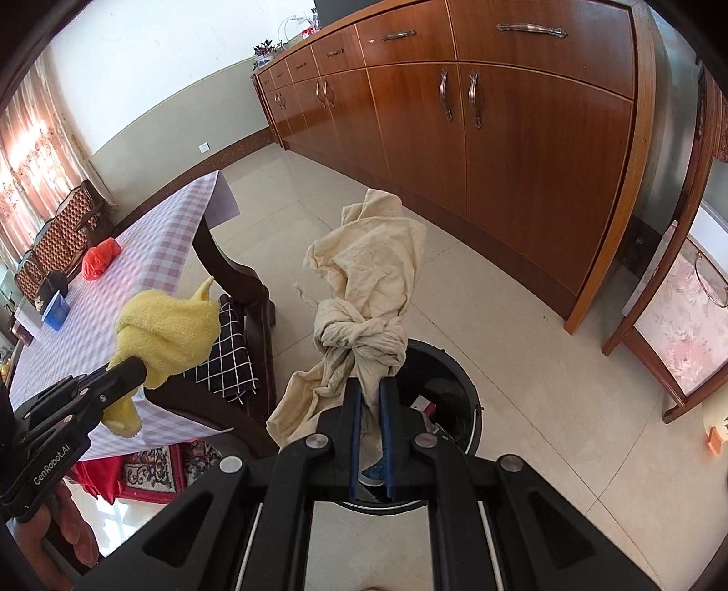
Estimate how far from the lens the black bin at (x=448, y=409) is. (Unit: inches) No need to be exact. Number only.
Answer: 17
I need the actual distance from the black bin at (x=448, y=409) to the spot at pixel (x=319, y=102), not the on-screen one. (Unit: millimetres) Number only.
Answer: 1324
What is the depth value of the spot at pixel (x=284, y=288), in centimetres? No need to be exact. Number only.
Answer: 88
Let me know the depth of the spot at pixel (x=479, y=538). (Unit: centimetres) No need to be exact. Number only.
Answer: 4
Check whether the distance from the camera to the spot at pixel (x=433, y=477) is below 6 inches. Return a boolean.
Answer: true
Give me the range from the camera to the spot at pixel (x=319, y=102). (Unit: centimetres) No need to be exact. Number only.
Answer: 101
